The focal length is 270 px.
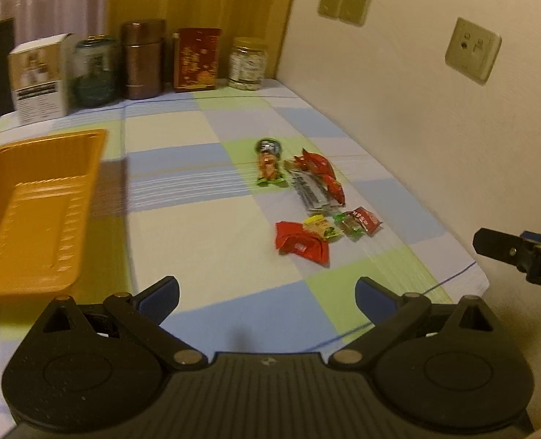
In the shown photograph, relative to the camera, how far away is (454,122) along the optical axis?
0.35m

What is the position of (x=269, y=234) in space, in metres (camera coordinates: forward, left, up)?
(0.330, 0.001, -0.018)

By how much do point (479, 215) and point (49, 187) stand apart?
0.67m

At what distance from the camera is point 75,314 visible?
0.07 metres

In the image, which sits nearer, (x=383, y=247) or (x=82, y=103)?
(x=383, y=247)

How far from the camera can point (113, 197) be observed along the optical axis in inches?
12.79

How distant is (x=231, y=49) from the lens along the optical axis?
65.4cm

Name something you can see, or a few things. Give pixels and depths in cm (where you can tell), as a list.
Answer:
- dark glass jar (94, 71)
- long green-ended packet (269, 162): 40.2 cm
- white box (41, 80)
- clear jar (248, 64)
- brown canister (144, 58): 48.8 cm
- red packet (302, 243): 30.8 cm

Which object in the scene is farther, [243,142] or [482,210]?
[243,142]

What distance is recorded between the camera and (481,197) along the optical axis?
0.34 metres

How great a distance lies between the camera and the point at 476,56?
0.879 ft

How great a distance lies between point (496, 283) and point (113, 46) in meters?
0.88

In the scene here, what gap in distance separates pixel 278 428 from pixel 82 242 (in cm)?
22.8

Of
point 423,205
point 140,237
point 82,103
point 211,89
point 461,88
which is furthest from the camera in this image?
point 211,89

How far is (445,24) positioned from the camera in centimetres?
29.2

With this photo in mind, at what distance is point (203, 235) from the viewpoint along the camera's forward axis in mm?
310

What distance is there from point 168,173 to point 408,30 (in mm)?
488

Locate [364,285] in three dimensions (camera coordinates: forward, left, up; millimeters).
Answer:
(127, -47, -33)
